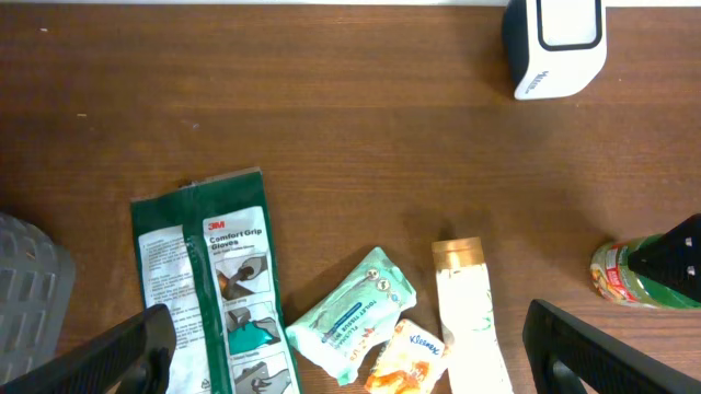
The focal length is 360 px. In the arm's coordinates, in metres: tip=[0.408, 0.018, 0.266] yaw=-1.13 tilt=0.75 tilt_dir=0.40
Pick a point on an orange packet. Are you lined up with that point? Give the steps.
Orange packet: at (412, 362)
Going straight down, the gripper lands at: (338, 309)
Offset right in the picture ~ 0.070 m
Offset up in the picture ~ -0.047 m
Picture right, in the arm's axes = (cos(yaw), sin(yaw)) = (cos(-1.13), sin(-1.13)) = (0.427, -0.904)
Picture up, in the arm's axes = (-sin(yaw), cos(yaw)) = (0.904, 0.427)
Move = offset right * picture right + offset up * picture up = 0.070 * (0.427, -0.904) + (-0.047) * (0.904, 0.427) = (-0.013, -0.083) m
Goal = tip + move = (0.408, 0.018) + (-0.013, -0.083) = (0.395, -0.065) m
Distance to move = sqrt((-0.013)**2 + (-0.083)**2) = 0.084 m
Lined up (within 0.02 m)? 0.084 >= 0.02, so no
